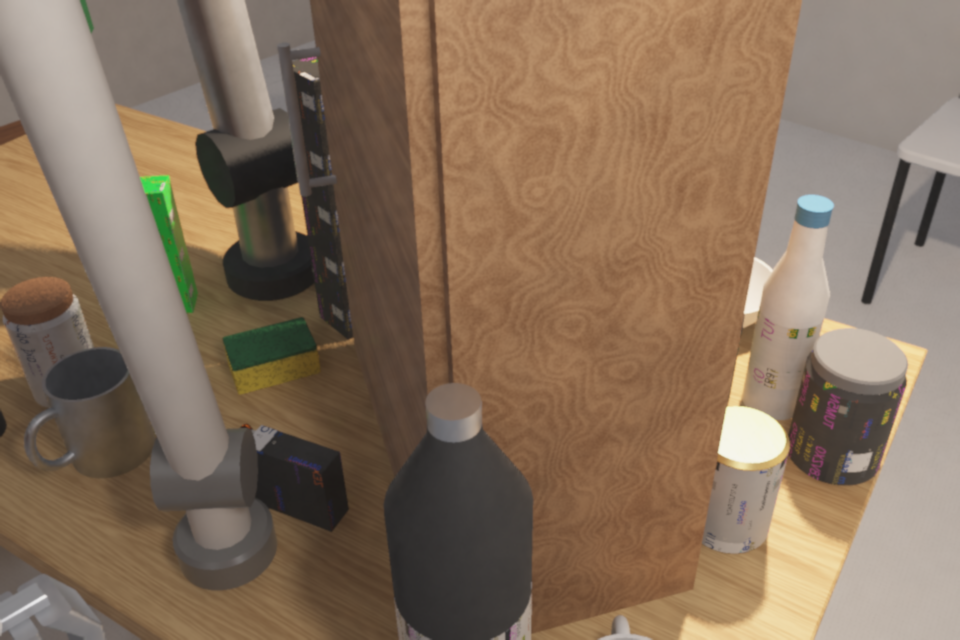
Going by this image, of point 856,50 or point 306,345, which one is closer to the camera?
point 306,345

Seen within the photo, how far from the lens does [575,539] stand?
2.255ft

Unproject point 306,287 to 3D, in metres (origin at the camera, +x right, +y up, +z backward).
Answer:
(-0.210, 0.039, -1.128)

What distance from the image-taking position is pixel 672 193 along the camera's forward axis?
529mm

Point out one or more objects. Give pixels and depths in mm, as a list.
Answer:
- can (745,481): 742 mm
- sponge (271,355): 971 mm

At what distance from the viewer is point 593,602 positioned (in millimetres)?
741

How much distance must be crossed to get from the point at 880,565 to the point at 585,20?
1.685 metres

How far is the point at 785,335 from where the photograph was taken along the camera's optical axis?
2.859ft

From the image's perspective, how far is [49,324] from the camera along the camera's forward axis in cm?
90.7

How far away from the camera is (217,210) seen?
50.99 inches

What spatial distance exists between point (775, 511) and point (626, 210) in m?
0.430

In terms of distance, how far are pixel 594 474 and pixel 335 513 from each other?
0.279 meters

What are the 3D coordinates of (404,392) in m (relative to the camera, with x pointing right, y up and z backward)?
(-0.056, -0.053, -0.685)

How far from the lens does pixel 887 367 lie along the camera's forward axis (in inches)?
31.46

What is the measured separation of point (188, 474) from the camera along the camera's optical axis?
713mm

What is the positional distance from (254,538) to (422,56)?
0.481m

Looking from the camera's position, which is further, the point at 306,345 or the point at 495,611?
the point at 306,345

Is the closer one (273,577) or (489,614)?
(489,614)
